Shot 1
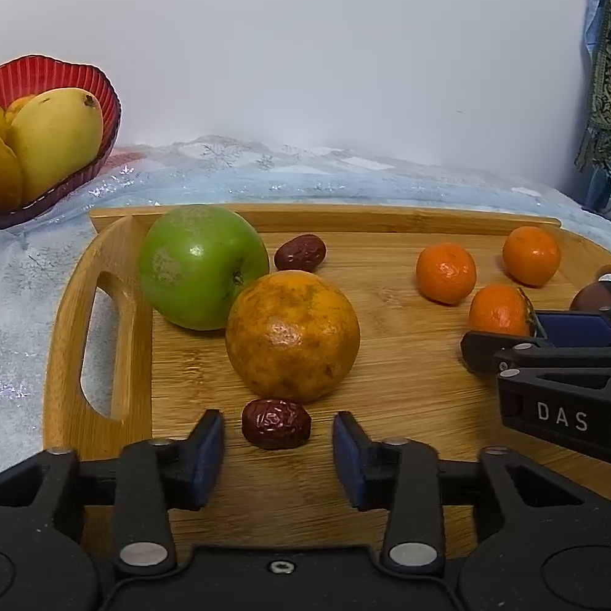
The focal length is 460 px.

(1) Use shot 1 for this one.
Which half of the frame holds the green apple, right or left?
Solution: left
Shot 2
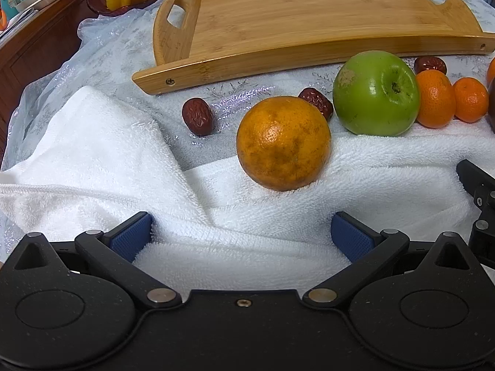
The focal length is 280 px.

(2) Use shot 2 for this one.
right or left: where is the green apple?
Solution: right
